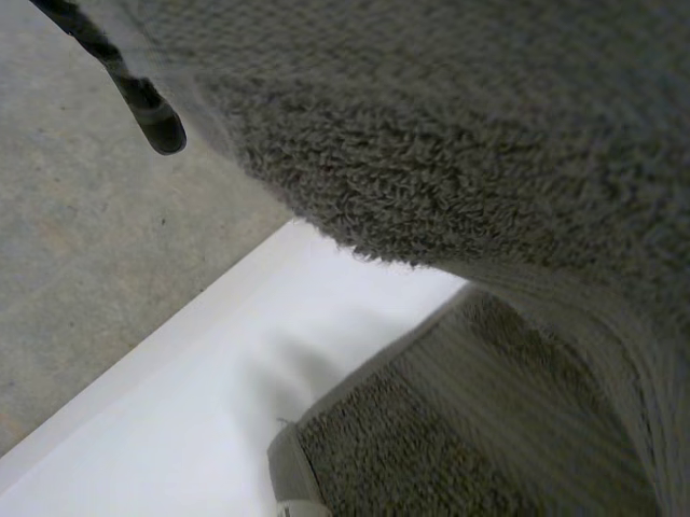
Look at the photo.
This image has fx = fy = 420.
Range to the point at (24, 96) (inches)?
17.8 in from the camera.

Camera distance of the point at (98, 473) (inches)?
Roughly 10.7 in from the viewpoint.

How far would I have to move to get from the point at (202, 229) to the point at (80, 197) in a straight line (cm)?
Around 14.0 cm.

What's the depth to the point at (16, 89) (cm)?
I'd say 44.8 cm.

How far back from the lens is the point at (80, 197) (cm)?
Its depth is about 48.3 cm.

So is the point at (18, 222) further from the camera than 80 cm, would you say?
nope

